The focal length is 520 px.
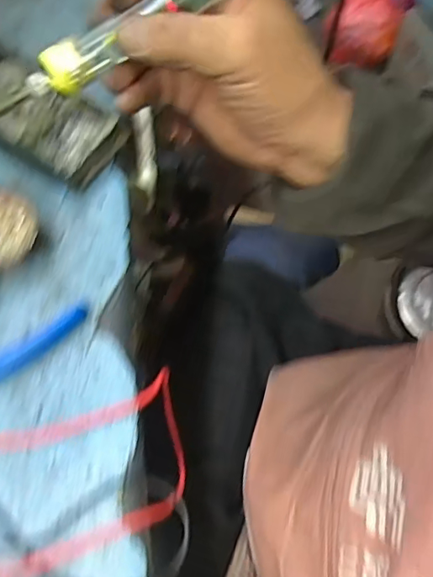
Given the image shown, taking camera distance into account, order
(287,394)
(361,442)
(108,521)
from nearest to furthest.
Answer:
(108,521), (361,442), (287,394)

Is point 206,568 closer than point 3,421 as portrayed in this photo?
No

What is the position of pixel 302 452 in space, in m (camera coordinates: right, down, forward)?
(0.058, 0.111, 0.359)

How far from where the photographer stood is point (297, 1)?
1.823 metres

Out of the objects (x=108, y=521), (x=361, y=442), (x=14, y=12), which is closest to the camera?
(x=108, y=521)

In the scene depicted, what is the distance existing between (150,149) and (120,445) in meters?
0.252

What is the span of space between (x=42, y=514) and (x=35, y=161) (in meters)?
0.246

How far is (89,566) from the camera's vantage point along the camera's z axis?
0.903ft

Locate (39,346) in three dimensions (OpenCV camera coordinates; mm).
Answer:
(-112, 37, 329)

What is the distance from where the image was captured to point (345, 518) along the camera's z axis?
29.7 cm

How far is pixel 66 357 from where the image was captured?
0.327m

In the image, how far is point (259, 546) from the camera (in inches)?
13.39

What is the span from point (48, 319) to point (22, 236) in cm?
6.3

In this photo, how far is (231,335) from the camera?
524 millimetres

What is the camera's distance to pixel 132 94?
0.929 ft

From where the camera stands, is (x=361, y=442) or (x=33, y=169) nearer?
(x=361, y=442)

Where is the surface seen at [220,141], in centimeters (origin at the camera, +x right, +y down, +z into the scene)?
(0.2, -9.0, 31.9)

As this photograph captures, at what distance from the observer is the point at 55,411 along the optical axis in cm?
31.0

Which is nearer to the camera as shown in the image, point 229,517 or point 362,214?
point 362,214

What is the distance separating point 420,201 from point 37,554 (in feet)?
0.964

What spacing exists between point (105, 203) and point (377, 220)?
18.9 cm

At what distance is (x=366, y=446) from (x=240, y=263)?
1.074 ft

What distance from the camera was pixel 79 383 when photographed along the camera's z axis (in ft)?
1.048
